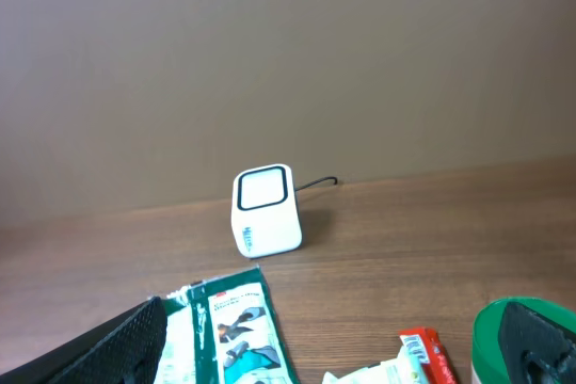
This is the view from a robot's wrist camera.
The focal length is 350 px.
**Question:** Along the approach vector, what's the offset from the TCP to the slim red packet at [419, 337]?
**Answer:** 14.6 centimeters

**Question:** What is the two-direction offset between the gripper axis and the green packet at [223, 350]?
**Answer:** 10.2 centimeters left, 19.5 centimeters down

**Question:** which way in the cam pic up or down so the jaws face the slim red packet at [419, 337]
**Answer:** down

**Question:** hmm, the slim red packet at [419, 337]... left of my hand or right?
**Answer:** right

